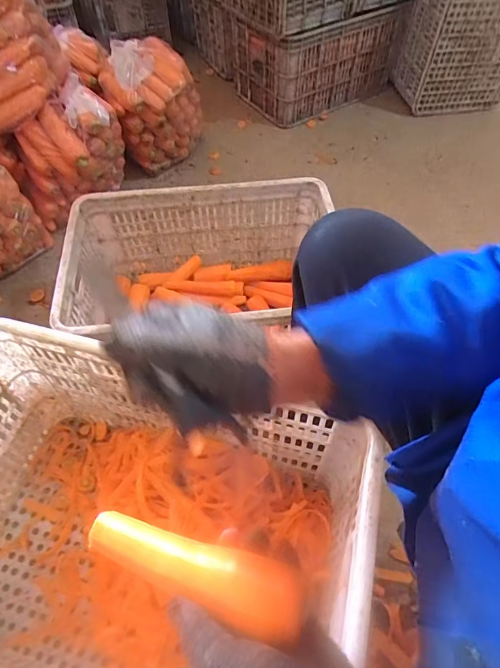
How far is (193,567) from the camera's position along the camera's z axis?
308 mm

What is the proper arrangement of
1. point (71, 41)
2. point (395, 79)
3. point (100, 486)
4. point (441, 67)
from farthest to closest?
point (395, 79) > point (441, 67) > point (71, 41) > point (100, 486)

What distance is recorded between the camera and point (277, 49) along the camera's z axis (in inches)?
54.88

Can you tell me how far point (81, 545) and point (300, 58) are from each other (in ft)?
5.060

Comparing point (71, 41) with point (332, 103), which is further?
point (332, 103)

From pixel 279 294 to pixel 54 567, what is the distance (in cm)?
70.1

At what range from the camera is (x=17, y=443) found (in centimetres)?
77.3

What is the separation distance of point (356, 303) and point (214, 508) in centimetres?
50.6

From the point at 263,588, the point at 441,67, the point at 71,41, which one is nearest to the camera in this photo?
the point at 263,588

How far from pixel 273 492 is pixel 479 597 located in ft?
1.770

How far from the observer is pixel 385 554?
2.446 feet

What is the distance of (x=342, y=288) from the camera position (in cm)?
44.6

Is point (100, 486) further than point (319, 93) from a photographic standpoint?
No

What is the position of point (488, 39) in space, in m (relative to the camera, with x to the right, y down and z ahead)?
(0.784, -0.967, 1.383)

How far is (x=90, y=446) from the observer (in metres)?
0.837

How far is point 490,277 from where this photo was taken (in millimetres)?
305

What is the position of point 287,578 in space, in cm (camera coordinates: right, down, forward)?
(2.5, 16.8, 28.9)

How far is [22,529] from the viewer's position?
75.4cm

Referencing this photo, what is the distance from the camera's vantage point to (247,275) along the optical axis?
101.6cm

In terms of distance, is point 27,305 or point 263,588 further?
point 27,305

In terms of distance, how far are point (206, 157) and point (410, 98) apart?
0.824m

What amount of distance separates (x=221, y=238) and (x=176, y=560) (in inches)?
31.55

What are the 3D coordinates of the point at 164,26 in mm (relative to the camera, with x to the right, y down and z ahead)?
(-366, -1318, 1805)
